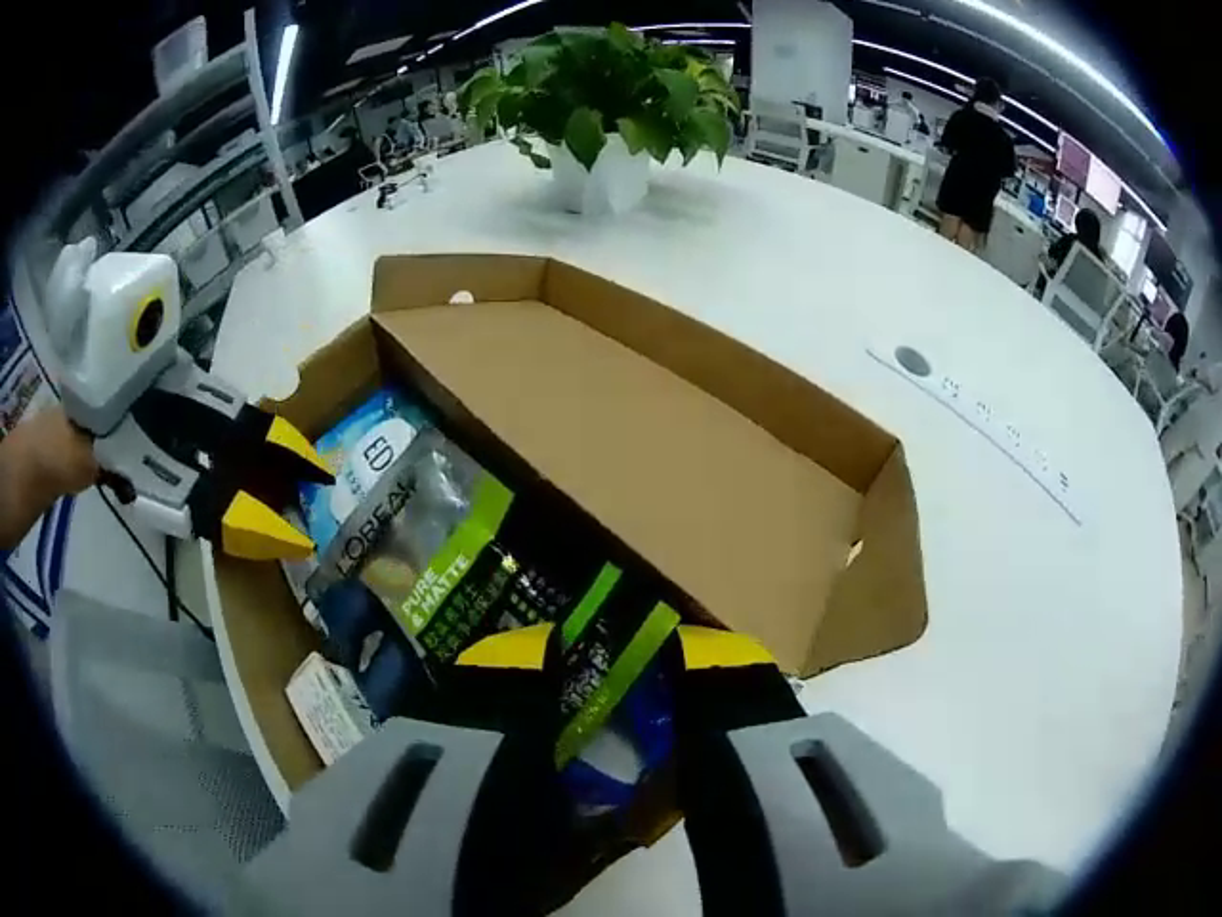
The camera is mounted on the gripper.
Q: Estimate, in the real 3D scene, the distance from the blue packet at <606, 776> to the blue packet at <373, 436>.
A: 22.9 cm
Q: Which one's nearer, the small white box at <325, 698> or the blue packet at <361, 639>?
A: the small white box
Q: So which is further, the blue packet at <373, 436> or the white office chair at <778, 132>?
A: the white office chair
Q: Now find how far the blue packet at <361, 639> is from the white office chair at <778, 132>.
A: 340.7 cm
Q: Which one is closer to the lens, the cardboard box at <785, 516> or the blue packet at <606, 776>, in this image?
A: the blue packet
